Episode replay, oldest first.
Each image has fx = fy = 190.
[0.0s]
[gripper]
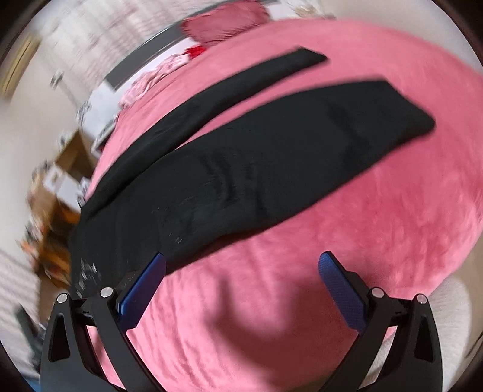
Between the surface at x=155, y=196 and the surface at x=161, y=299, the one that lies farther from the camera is the surface at x=155, y=196.
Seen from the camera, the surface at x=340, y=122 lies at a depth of one hundred eighty-three millimetres.
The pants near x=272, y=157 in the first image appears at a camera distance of two hundred two millimetres.
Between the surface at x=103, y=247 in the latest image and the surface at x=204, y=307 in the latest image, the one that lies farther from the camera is the surface at x=103, y=247 in the latest image.
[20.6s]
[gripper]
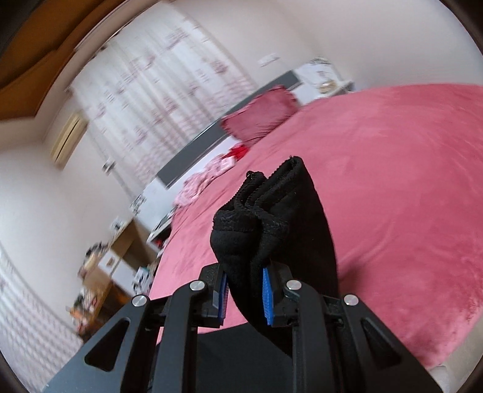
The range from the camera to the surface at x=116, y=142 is one thousand seven hundred thirty-three millimetres.
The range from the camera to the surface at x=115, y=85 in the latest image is one thousand five hundred one millimetres.
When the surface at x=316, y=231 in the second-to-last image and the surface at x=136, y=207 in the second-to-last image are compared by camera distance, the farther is the surface at x=136, y=207 in the second-to-last image.
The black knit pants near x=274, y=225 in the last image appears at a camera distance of ninety-six millimetres.
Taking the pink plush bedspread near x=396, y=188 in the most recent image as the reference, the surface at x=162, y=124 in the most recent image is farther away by one thousand four hundred thirty-nine millimetres.
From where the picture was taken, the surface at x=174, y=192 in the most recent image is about one thousand nine hundred fifty-five millimetres away.
